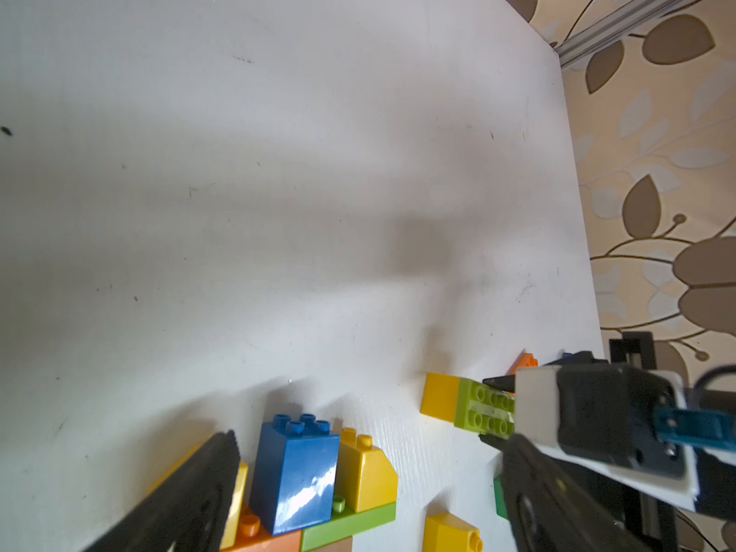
Question: Current distance from fingertips to the lime plate at (484, 411), in inches?
Answer: 6.4 inches

